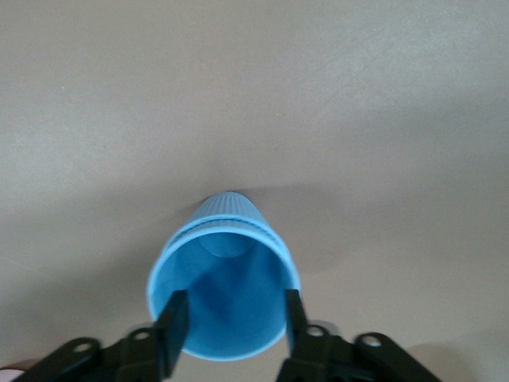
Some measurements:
Question: how far sideways is the cup located at 234,267 from the tool tip
[inches] Digits only. Positive means left.
Answer: 0.3

Question: What's the approach distance from the fingertips to the cup located at 234,267? [inches] Digits only.
Answer: 3.7

